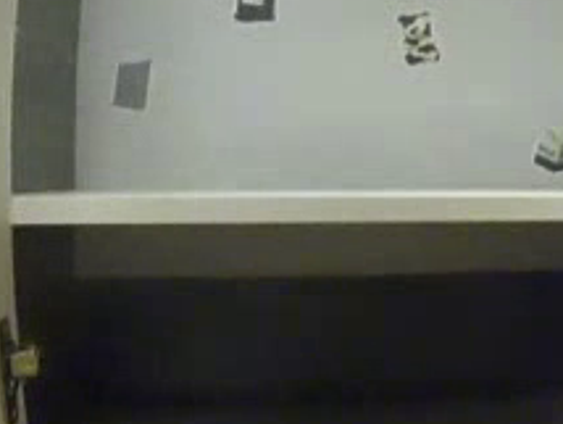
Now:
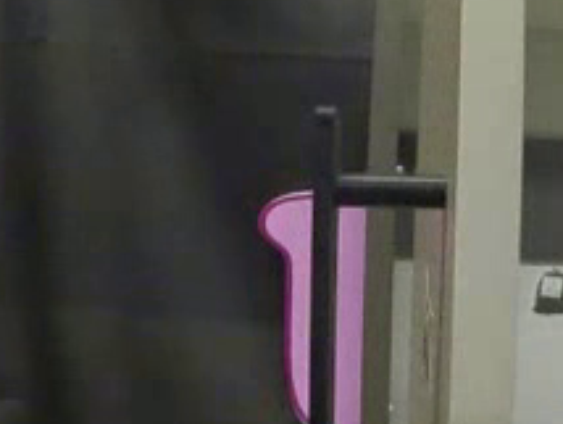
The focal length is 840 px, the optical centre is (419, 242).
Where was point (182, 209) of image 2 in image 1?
out of view
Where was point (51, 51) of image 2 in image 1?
out of view
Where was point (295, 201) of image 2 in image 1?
out of view
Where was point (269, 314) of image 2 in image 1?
out of view
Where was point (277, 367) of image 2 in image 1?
out of view
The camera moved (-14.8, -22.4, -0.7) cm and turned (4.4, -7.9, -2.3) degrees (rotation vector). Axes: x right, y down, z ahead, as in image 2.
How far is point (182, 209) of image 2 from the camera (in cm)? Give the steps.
In image 1: out of view, so can't triangulate
Depth by eye ~ 72.9 cm
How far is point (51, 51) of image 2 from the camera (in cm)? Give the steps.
In image 1: out of view, so can't triangulate
Depth by eye ~ 69.5 cm
